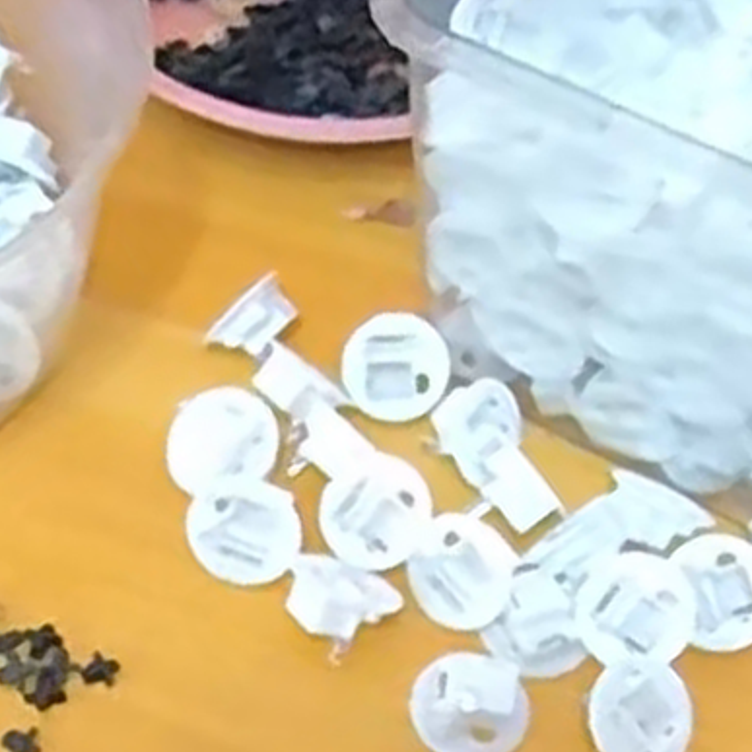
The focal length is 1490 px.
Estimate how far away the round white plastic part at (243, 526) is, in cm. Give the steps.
Opposite edges: (184, 532), (302, 532)
Physical size ≈ 3.4 cm
Apparent size = 302 - 184 = 118 px
Distance from the camera = focal length · physical size / apparent size = 1490 · 3.4 / 118 = 42.9 cm
